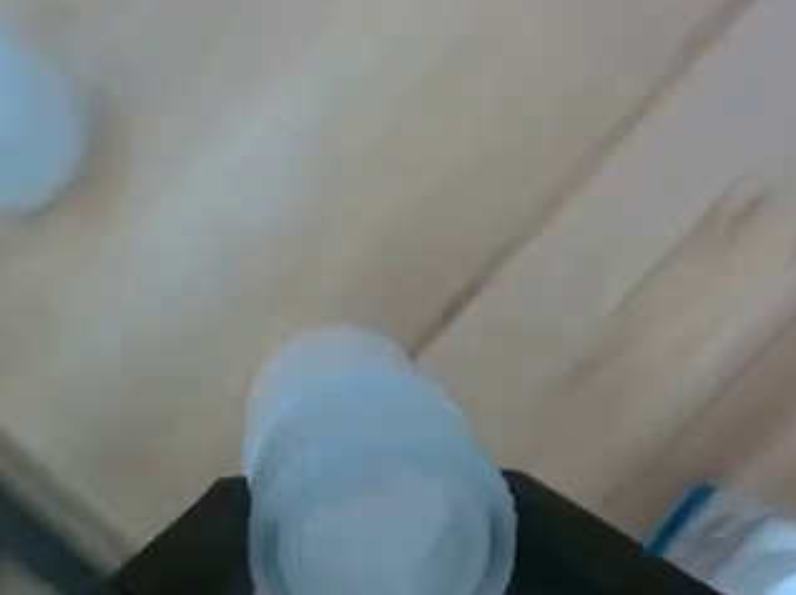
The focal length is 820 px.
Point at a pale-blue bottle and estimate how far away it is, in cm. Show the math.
Location: (372, 505)
Edge pixels: (252, 507), (508, 487)
Apparent size = √((508 - 252)² + (507 - 487)²) = 257 px
Physical size ≈ 2.8 cm
Distance = focal length · physical size / apparent size = 820 · 2.8 / 257 = 8.9 cm
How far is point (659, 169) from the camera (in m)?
0.307
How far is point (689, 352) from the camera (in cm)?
31.7
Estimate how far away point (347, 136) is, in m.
0.170
